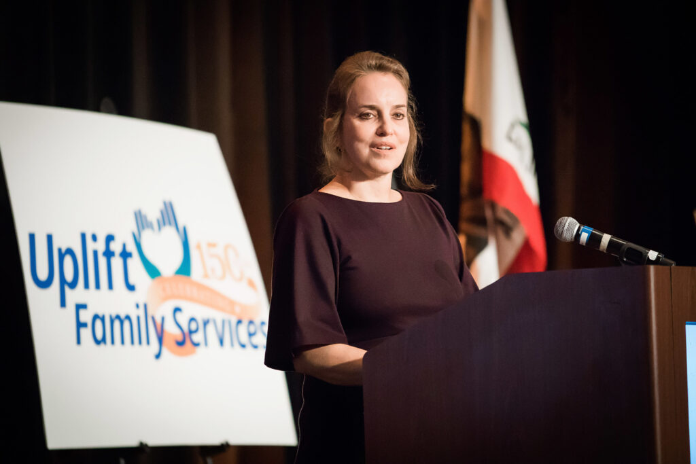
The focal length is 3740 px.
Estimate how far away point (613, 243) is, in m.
6.163
